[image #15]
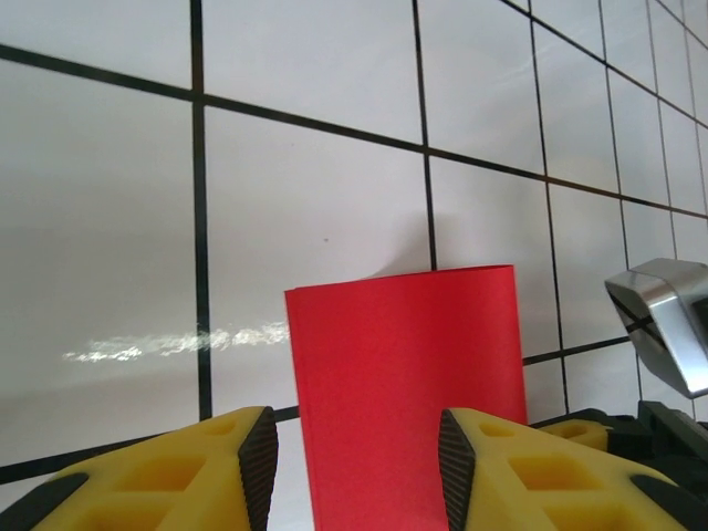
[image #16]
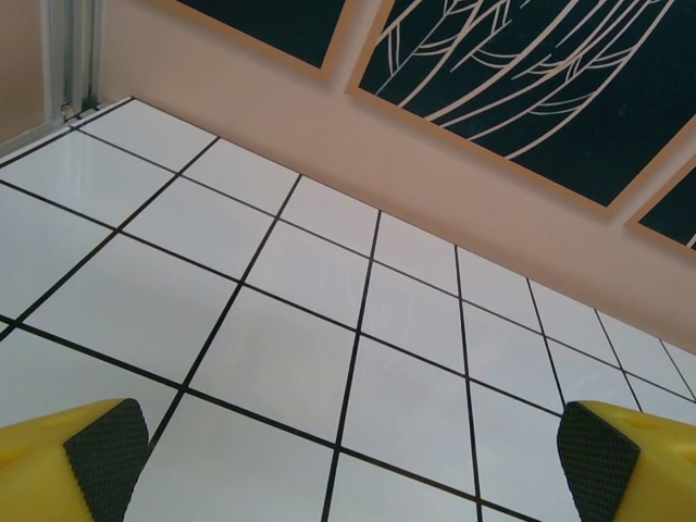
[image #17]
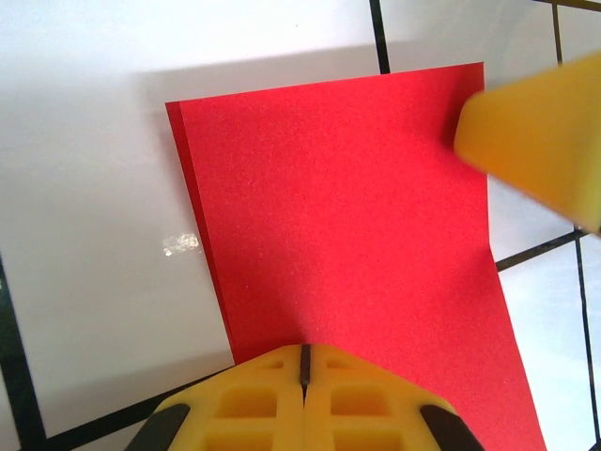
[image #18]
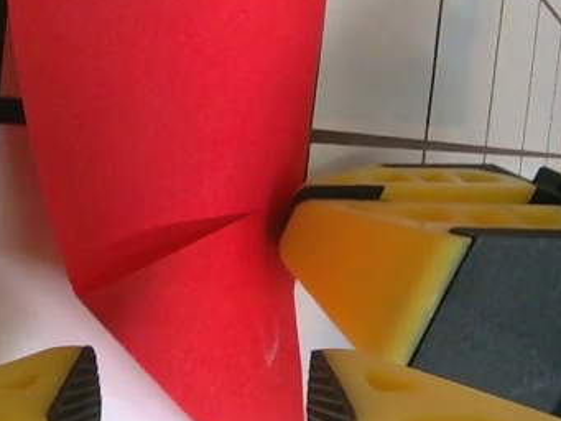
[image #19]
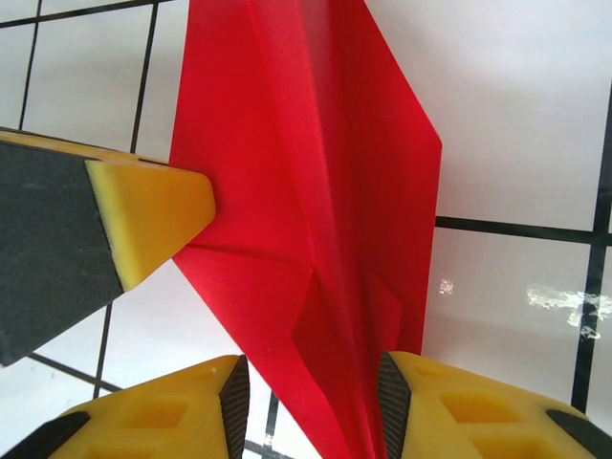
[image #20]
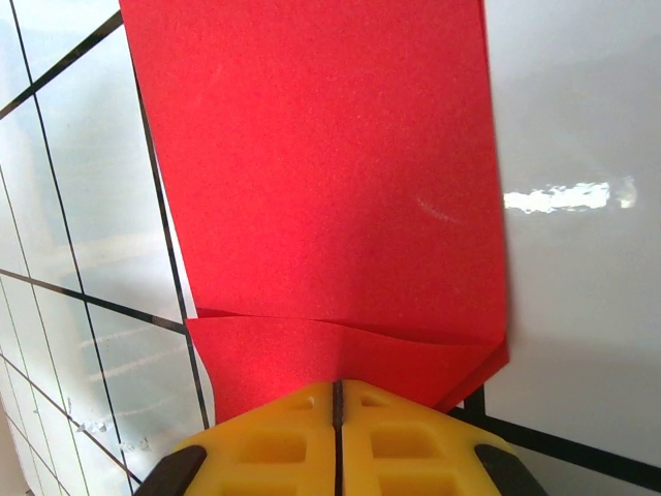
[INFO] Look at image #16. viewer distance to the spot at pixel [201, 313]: 30 cm.
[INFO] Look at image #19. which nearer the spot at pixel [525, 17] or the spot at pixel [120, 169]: The spot at pixel [120, 169].
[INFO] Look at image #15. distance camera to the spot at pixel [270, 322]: 14 cm.
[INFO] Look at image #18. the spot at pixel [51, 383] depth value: 8 cm.
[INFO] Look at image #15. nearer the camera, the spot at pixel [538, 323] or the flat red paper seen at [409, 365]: The flat red paper seen at [409, 365].
